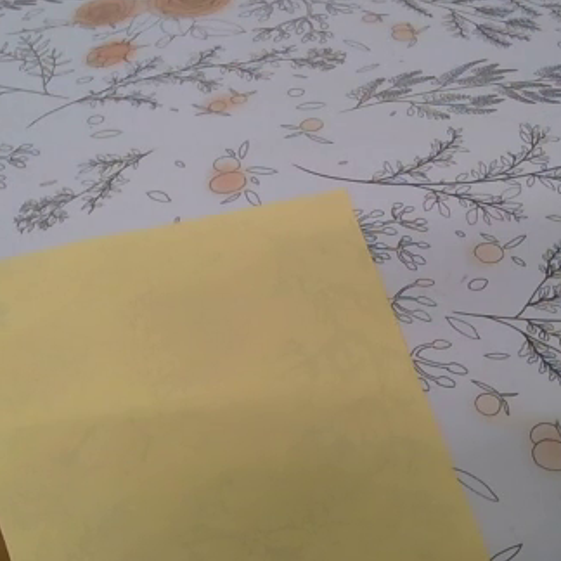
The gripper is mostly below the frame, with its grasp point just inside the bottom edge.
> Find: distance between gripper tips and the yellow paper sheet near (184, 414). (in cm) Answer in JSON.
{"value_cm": 10}
